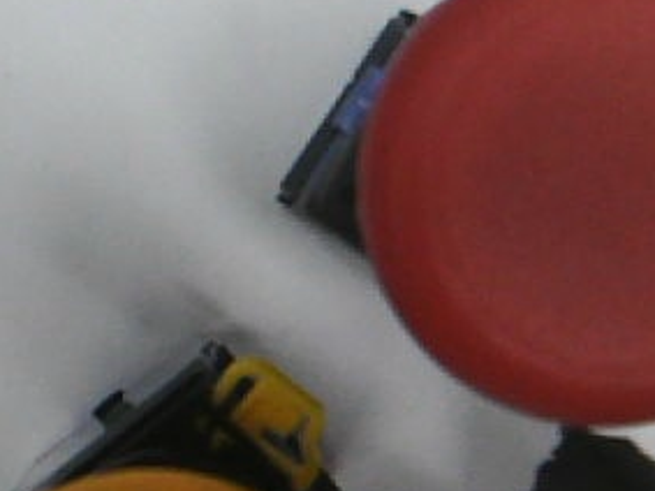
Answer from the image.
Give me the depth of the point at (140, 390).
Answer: 161 mm
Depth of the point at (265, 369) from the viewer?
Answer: 129 mm
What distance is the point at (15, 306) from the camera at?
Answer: 159 mm
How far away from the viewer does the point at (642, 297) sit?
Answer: 90 mm
